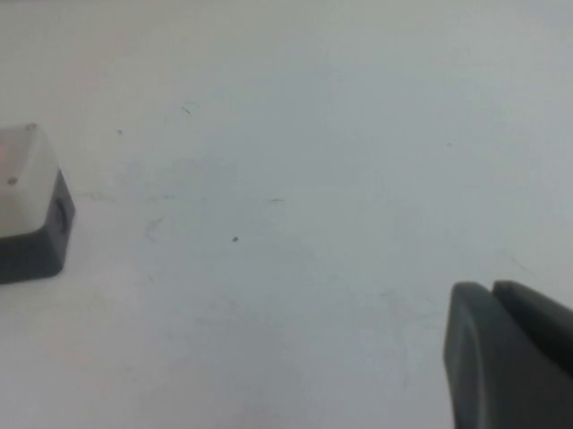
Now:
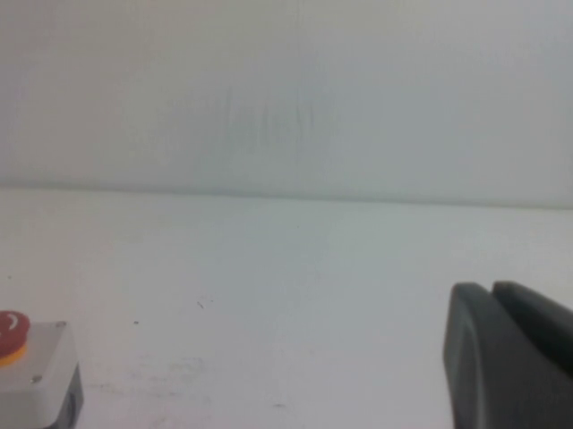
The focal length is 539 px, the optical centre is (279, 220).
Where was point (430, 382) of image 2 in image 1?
[429, 165]
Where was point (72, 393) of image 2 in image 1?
[58, 200]
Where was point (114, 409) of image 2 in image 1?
[106, 214]
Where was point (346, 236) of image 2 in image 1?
[339, 28]
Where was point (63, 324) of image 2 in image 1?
[33, 127]
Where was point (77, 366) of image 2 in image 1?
[59, 173]
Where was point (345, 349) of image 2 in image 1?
[340, 143]
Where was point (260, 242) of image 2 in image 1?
[244, 42]
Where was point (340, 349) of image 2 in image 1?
[335, 143]
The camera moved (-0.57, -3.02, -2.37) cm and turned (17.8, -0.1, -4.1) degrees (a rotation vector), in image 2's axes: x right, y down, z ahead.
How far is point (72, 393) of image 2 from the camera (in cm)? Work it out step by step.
Match in image 1: (58, 200)
Lens distortion: small
Without the rotation = (58, 200) rotated by (-17.8, 0.1, 4.1) degrees = (48, 354)
Shift in y = 354 − 393 = -39 px
Pixels from centre = 354 − 220 = 134 px
Depth = (focal length × move down − pixels from centre × move ahead) ÷ shift = (539 × (-3.02) − 134 × (-2.37)) ÷ (-39) = (-1627.78 − (-317.58)) ÷ (-39) = -1310.2 ÷ (-39) = 33.6 cm
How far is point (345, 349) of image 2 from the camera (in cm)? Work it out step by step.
Match in image 1: (340, 143)
Lens distortion: small
Without the rotation = (340, 143) rotated by (-17.8, 0.1, 4.1) degrees = (341, 316)
Shift in y = 316 − 349 = -33 px
Pixels from centre = 316 − 220 = 96 px
Depth = (focal length × move down − pixels from centre × move ahead) ÷ shift = (539 × (-3.02) − 96 × (-2.37)) ÷ (-33) = (-1627.78 − (-227.52)) ÷ (-33) = -1400.26 ÷ (-33) = 42.4 cm
